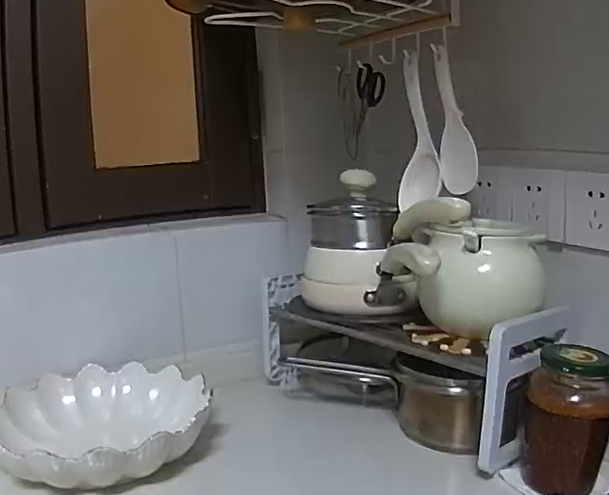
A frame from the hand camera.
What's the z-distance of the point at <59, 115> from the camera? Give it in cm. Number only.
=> 79
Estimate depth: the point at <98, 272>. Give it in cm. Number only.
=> 77
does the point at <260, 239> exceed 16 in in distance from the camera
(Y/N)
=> Y
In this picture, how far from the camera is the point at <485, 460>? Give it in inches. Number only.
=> 22
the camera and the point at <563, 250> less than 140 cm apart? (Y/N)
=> Y
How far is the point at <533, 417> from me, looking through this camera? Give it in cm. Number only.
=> 54
